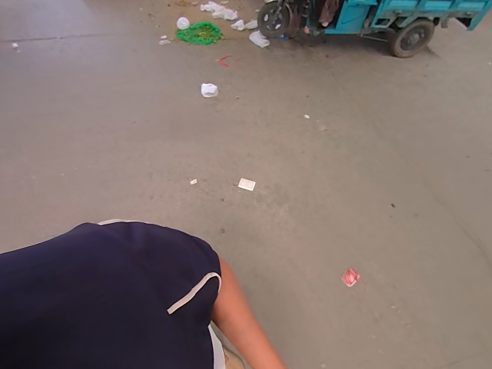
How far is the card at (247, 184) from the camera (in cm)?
173.5
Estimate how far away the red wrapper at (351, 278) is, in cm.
135.6
